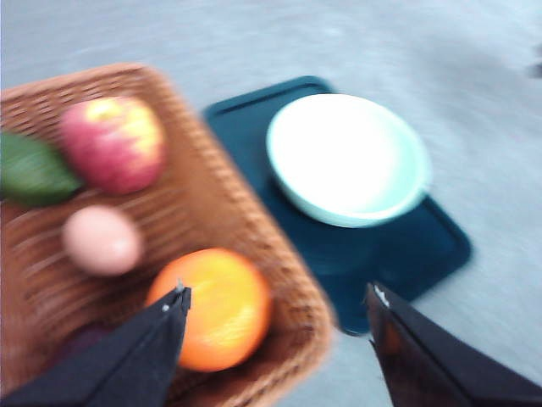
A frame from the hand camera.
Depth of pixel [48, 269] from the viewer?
0.288 m from the camera.
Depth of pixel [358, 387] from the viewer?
0.295 m from the camera.
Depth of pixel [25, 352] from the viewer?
0.246 m from the camera.
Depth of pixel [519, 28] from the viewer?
0.629 m from the camera.
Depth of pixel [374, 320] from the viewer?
0.117 m from the camera.
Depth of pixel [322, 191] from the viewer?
0.381 m from the camera.
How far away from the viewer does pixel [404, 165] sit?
About 0.362 m.
